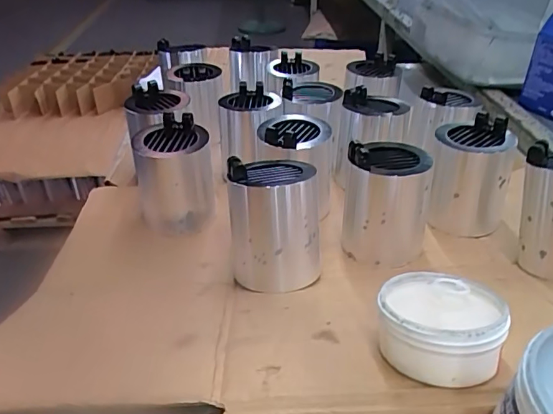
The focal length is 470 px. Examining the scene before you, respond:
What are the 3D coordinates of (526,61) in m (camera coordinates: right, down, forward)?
(0.461, -0.268, 0.875)

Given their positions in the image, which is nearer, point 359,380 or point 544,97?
point 359,380

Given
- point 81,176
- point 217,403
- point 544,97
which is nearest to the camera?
point 217,403

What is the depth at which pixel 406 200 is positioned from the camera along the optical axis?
1.560 feet

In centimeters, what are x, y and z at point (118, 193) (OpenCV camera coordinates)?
(-21.7, -1.9, 65.3)

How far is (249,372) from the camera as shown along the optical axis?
32.7 cm

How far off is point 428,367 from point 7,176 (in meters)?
1.71

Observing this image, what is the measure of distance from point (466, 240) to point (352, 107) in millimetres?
217

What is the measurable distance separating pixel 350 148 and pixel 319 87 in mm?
241

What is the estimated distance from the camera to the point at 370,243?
1.658ft

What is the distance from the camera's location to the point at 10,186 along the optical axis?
1.71 metres

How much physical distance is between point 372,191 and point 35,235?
1626mm

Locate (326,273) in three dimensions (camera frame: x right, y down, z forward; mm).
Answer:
(53, 71, 505)

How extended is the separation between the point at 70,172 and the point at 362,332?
4.975 ft

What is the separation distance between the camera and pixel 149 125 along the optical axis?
1.969 ft

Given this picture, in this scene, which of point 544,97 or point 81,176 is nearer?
point 544,97

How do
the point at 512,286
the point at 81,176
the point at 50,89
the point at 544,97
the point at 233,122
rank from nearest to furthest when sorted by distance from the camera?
the point at 512,286 → the point at 233,122 → the point at 544,97 → the point at 81,176 → the point at 50,89

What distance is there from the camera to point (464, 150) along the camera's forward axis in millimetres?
528

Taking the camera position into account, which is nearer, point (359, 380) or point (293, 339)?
point (359, 380)

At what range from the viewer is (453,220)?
1.864 ft

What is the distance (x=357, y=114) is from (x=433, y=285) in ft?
1.00

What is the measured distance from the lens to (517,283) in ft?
1.53

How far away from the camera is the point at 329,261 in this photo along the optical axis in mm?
532
